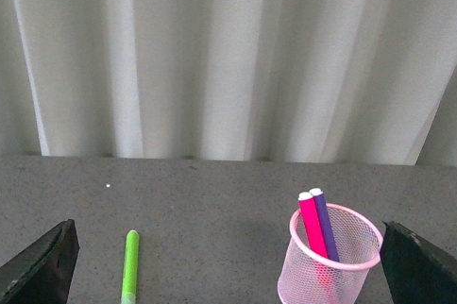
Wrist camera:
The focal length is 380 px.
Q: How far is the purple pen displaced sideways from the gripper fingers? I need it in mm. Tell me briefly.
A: About 117 millimeters to the right.
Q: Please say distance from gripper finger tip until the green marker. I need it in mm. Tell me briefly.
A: Estimated at 349 millimeters.
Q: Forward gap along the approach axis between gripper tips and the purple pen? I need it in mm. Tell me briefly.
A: The purple pen: 226 millimeters.
